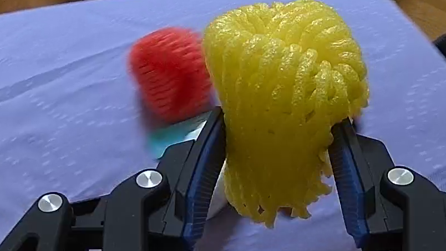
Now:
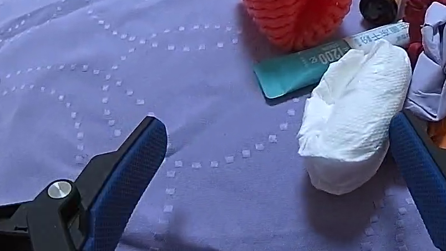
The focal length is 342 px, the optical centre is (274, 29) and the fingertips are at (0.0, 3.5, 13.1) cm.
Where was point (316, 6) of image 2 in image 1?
[186, 90]
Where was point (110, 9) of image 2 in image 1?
[47, 93]
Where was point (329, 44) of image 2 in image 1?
[199, 116]
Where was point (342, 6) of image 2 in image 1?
[203, 88]
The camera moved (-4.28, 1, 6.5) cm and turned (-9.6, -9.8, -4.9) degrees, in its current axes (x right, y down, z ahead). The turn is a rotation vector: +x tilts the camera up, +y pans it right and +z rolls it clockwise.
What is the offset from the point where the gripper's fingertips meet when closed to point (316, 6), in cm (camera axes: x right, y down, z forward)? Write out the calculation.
Same point in image 1: (186, 90)
Lens distortion: small
Without the rotation = (186, 90) rotated by (9.6, 9.8, 4.9) degrees = (245, 26)
Parallax in x = 245 - 316 = -71 px
Pixels from centre = 245 - 274 = -29 px
Depth = (focal length * move right - pixels from centre * move ahead) / parallax = (342 * (-4.28) - (-29) * 6.5) / (-71) = (-1463.76 - (-188.5)) / (-71) = -1275.26 / (-71) = 18.0 cm
Right of the camera = (x - centre x) * depth / focal length = (316 - 274) * 18.0 / 342 = 2.2 cm
Down from the camera = (y - centre y) * depth / focal length = (6 - 29) * 18.0 / 342 = -1.2 cm
From the fingertips = (right, down, depth) - fingertips = (2.2, -1.2, 18.0) - (0.0, 3.5, 13.1) = (2.2, -4.7, 4.9) cm
Is that point where the fingertips would close? no
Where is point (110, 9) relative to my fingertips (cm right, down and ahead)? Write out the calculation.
Same point in image 1: (47, 93)
Lens distortion: too large to triangulate
Estimated depth ≈ 21.4 cm
Right of the camera ≈ -11.2 cm
Down from the camera ≈ -1.4 cm
From the fingertips = (right, down, depth) - fingertips = (-11.2, -1.4, 21.4) - (0.0, 3.5, 13.1) = (-11.2, -4.9, 8.3) cm
Is that point where the fingertips would close? no
